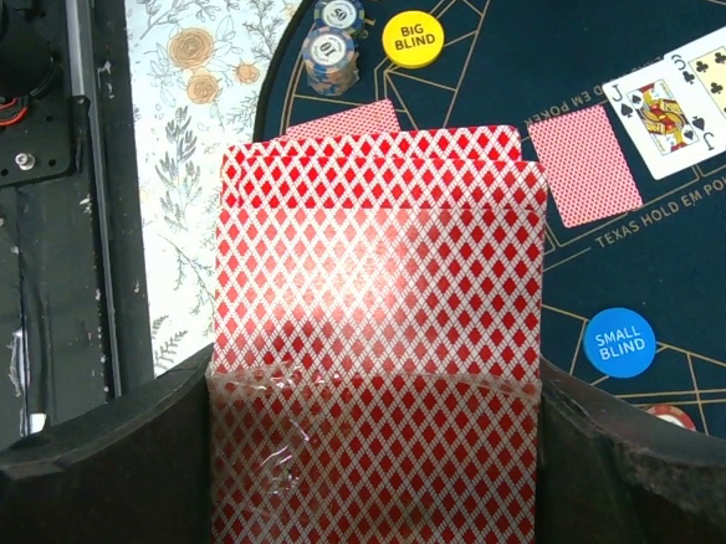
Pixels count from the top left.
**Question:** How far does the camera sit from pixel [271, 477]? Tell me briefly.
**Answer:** 10.5 cm from the camera.

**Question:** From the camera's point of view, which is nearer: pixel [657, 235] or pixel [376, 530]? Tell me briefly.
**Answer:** Looks like pixel [376, 530].

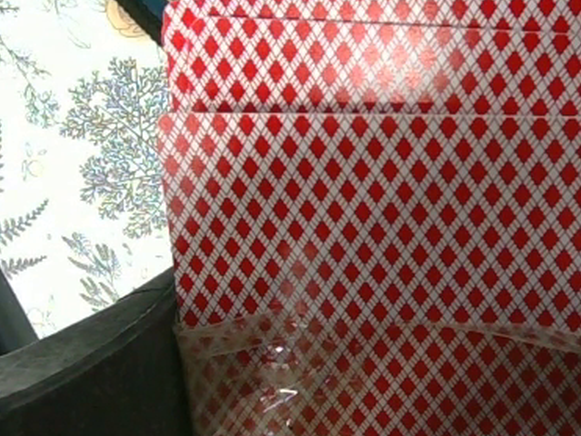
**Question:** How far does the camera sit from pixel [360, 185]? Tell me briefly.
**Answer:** 9.6 cm from the camera.

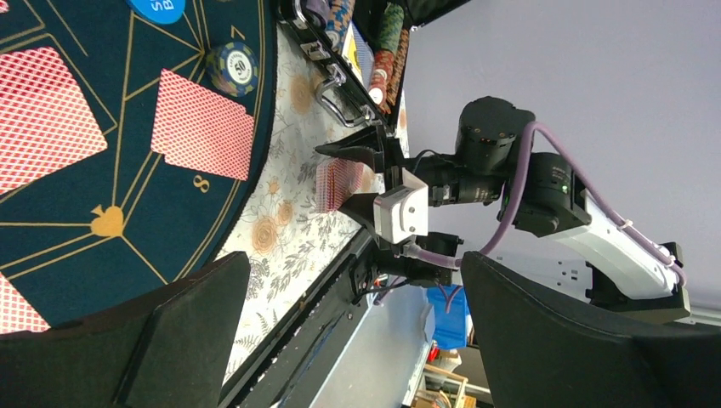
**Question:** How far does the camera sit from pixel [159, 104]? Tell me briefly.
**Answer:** 26.9 cm from the camera.

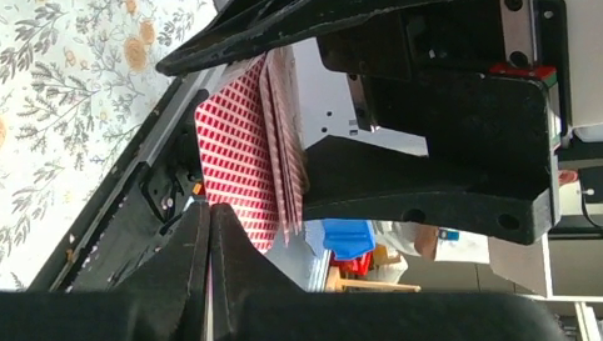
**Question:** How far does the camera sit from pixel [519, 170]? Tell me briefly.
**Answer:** 20.8 cm from the camera.

